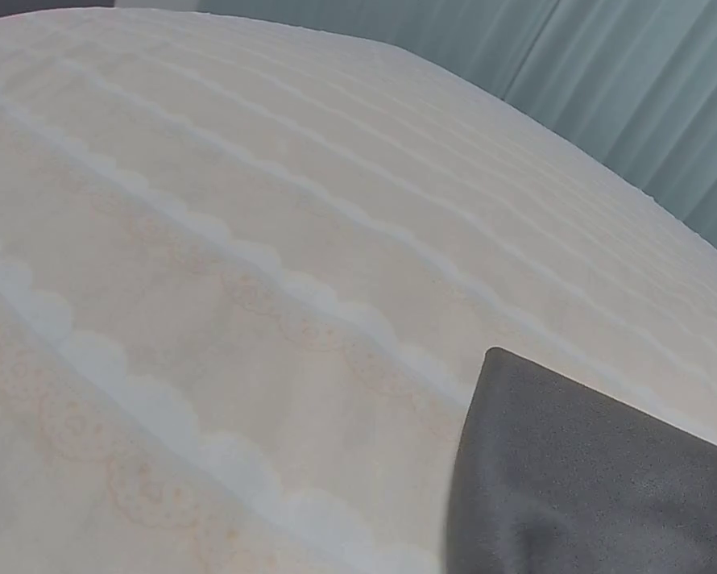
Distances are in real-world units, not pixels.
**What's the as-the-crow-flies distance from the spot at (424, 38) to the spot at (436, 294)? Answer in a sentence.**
My estimate is 164.7 cm.

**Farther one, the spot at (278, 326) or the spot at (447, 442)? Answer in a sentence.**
The spot at (278, 326) sits farther back.

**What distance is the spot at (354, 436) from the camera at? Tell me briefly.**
About 12.2 cm from the camera.

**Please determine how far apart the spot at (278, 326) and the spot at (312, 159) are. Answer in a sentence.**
It comes to 16.6 cm.

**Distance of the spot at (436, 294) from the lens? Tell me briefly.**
Depth: 19.9 cm.

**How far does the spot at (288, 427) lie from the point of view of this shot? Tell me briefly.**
Close to 12.0 cm.

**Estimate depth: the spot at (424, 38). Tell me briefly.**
Around 154.2 cm.

